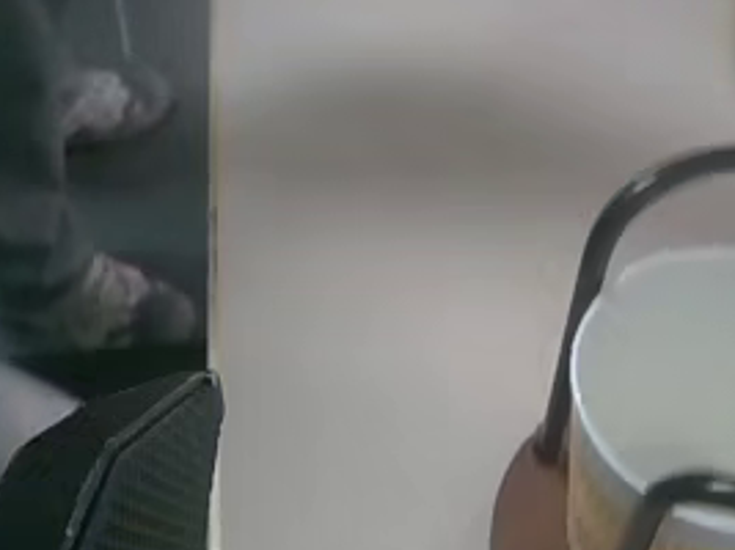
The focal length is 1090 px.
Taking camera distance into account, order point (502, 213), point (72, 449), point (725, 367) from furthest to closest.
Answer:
point (502, 213)
point (725, 367)
point (72, 449)

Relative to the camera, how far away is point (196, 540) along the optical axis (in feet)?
0.311

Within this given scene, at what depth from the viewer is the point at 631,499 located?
22.1cm

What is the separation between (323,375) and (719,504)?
166 millimetres

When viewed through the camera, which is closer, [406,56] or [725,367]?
[725,367]

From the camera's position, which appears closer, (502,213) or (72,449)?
(72,449)

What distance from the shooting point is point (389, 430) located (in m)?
0.335

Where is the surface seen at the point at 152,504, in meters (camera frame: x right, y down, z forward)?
(-0.016, 0.017, 0.083)

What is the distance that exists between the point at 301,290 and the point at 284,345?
22mm

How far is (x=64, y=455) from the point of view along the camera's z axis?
0.259 feet

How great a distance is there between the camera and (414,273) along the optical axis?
37.1 centimetres

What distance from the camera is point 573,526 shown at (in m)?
0.275

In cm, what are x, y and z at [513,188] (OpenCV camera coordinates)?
(5.3, -3.1, 39.2)

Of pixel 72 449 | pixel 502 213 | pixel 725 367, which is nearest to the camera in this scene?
pixel 72 449

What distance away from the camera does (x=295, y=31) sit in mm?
444

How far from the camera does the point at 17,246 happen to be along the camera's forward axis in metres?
1.097

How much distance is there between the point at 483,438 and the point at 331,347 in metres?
0.058

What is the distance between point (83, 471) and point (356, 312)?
0.941 feet

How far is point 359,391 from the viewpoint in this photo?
1.127 feet

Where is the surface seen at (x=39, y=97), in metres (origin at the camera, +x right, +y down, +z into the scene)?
(-0.292, -0.158, 0.997)

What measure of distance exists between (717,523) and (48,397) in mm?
364
